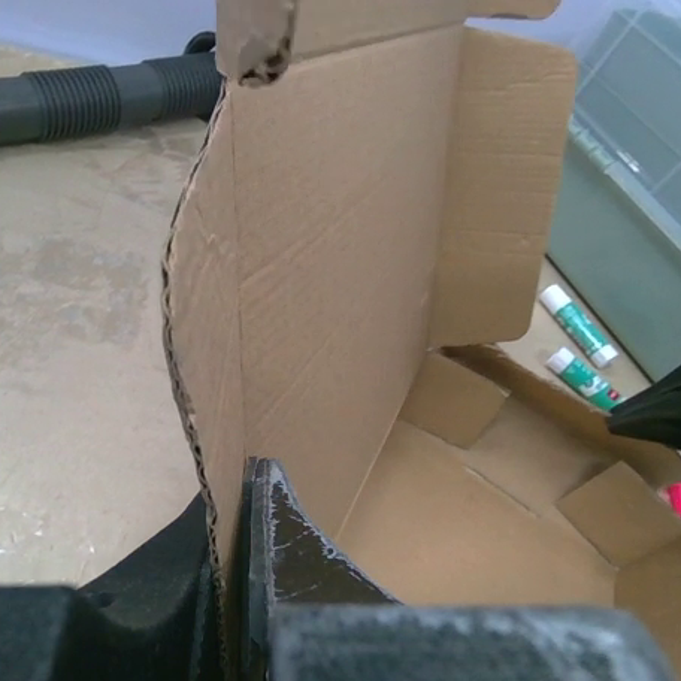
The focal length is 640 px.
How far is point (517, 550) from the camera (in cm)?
40.0
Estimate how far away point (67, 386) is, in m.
0.363
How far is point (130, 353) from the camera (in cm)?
39.0
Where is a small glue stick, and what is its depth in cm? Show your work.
Pixel: (577, 324)
Opposite edges: (546, 288), (609, 362)
Apparent size = sqrt((609 - 546)^2 + (362 - 288)^2) = 97 px
Physical size ≈ 8.2 cm
Distance = focal length * physical size / apparent size = 640 * 8.2 / 97 = 54.1 cm
